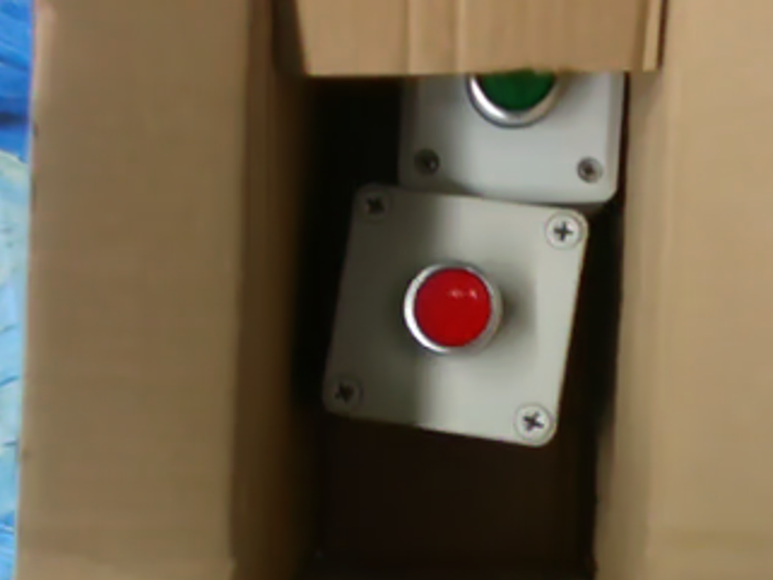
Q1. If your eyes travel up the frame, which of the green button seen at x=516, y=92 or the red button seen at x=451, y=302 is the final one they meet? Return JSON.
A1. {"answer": "the green button"}

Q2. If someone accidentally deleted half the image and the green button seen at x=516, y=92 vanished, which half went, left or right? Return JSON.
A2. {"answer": "right"}

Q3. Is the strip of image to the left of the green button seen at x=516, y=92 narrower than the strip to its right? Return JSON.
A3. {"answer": "no"}

